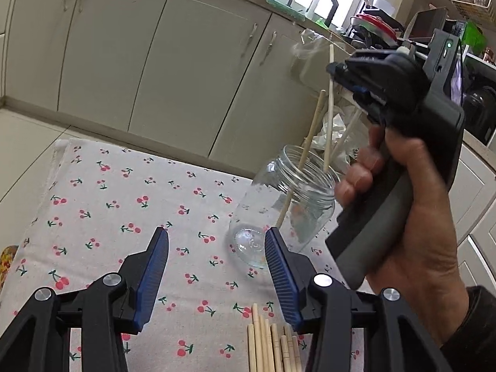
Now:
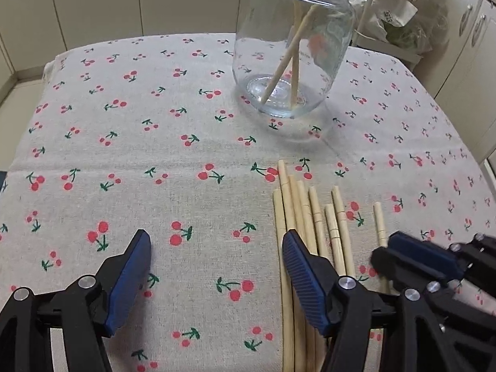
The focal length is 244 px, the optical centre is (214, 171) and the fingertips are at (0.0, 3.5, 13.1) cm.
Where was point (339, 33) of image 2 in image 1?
[316, 213]
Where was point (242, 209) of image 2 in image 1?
[226, 335]
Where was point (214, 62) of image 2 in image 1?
[211, 206]
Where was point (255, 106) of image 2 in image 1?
[239, 255]
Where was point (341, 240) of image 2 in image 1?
[289, 359]
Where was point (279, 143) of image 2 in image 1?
[253, 289]
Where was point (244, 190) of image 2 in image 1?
[228, 323]
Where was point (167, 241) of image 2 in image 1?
[175, 352]
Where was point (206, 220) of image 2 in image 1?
[202, 341]
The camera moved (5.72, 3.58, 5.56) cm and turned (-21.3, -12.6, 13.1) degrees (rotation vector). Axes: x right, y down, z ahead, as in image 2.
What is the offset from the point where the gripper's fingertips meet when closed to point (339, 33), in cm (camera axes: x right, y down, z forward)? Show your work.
In image 1: (316, 213)
Lens distortion: too large to triangulate
Estimated depth ~ 12.6 cm
Right of the camera ~ 8.2 cm
Down from the camera ~ -9.1 cm
Offset = (right, down, depth) - fingertips = (8.2, -9.1, 12.6) - (0.0, 3.5, 13.1) = (8.2, -12.6, -0.5) cm
Would closing now pinch that exact spot? no
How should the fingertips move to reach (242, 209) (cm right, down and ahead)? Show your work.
In image 1: (226, 335)
Lens distortion: too large to triangulate
Estimated depth ~ 14.2 cm
Right of the camera = (x - centre x) * depth / focal length = (242 - 214) * 14.2 / 244 = 1.6 cm
Down from the camera = (y - centre y) * depth / focal length = (209 - 171) * 14.2 / 244 = 2.2 cm
Offset = (right, down, depth) - fingertips = (1.6, 2.2, 14.2) - (0.0, 3.5, 13.1) = (1.6, -1.3, 1.1) cm
Would closing now pinch that exact spot? maybe
